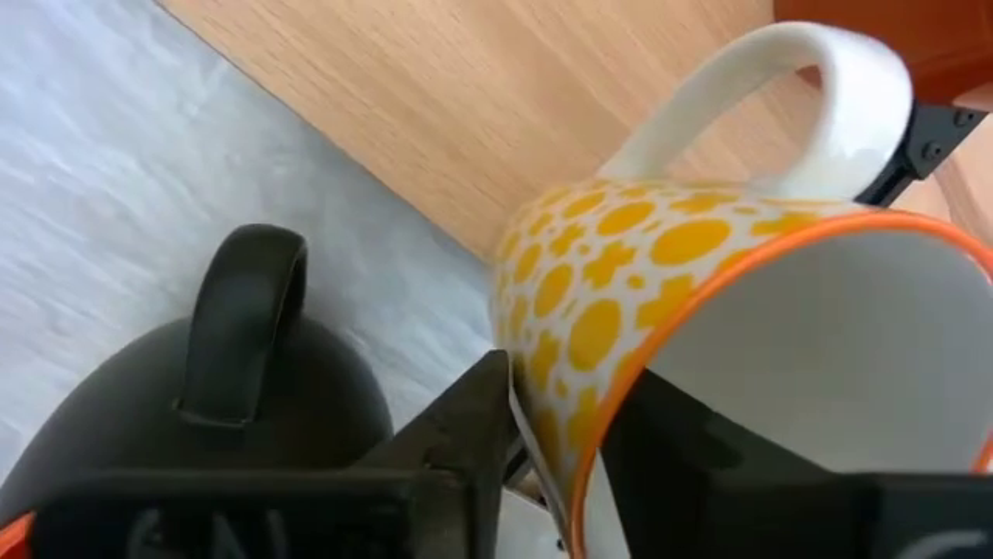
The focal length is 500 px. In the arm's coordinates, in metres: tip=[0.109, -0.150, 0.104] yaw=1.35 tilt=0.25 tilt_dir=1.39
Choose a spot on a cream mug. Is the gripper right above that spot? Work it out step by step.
Cream mug: at (798, 300)
Spot straight below the gripper: (483, 272)
Error right in the picture ≈ 0.061 m
Error up in the picture ≈ 0.010 m (as if seen from straight overhead; perspective puts the point's pixel below the landing spot)
Picture right, in the arm's axes = (cos(yaw), sin(yaw)) = (cos(1.35), sin(1.35)) = (0.219, 0.976)
Picture up, in the arm's axes = (-sin(yaw), cos(yaw)) = (-0.976, 0.219)
Move = error right × picture right + error up × picture up = 0.061 × (0.219, 0.976) + 0.010 × (-0.976, 0.219) = (0.004, 0.062) m
New position = tip + move = (0.109, -0.150) + (0.004, 0.062) = (0.113, -0.088) m
Length of the move = √(0.004² + 0.062²) = 0.062 m
Lined up (within 0.02 m)? 0.062 ≥ 0.02, so no
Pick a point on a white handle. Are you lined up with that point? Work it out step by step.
White handle: at (866, 87)
Spot straight below the gripper: (483, 272)
Error right in the picture ≈ 0.050 m
Error up in the picture ≈ 0.057 m
Picture right, in the arm's axes = (cos(yaw), sin(yaw)) = (cos(1.35), sin(1.35)) = (0.219, 0.976)
Picture up, in the arm's axes = (-sin(yaw), cos(yaw)) = (-0.976, 0.219)
Move = error right × picture right + error up × picture up = 0.050 × (0.219, 0.976) + 0.057 × (-0.976, 0.219) = (-0.045, 0.061) m
New position = tip + move = (0.109, -0.150) + (-0.045, 0.061) = (0.064, -0.089) m
Length of the move = √((-0.045)² + 0.061²) = 0.076 m
Lined up (within 0.02 m)? 0.076 ≥ 0.02, so no
